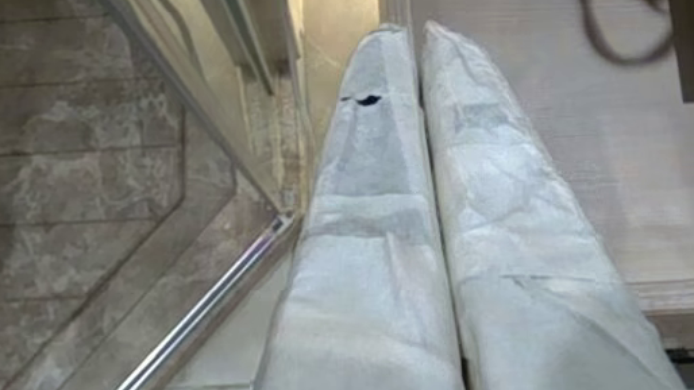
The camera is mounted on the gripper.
<question>Depth estimate for the surface at column 80, row 114, please.</question>
<answer>92.3 centimetres or so.</answer>
<question>Depth estimate for the surface at column 139, row 154, please.</question>
<answer>91.9 centimetres or so.</answer>
<question>Depth estimate for the surface at column 77, row 385, please.</question>
<answer>88.4 centimetres or so.</answer>
